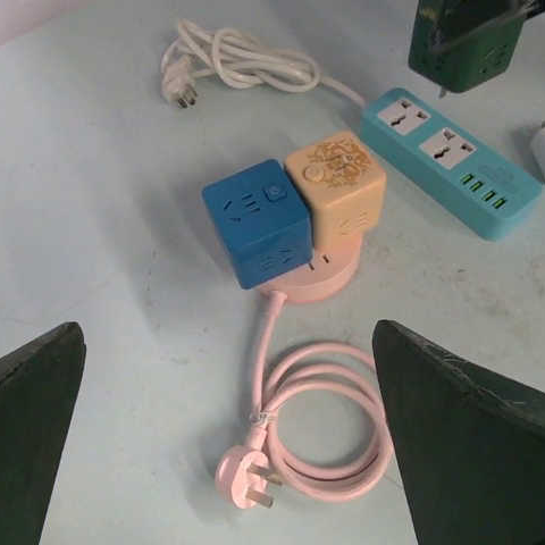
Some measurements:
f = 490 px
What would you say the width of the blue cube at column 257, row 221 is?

approx. 61 millimeters

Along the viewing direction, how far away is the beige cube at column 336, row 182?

approx. 329 millimeters

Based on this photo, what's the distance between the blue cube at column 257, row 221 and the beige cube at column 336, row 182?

approx. 61 millimeters

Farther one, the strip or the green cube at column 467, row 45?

the strip

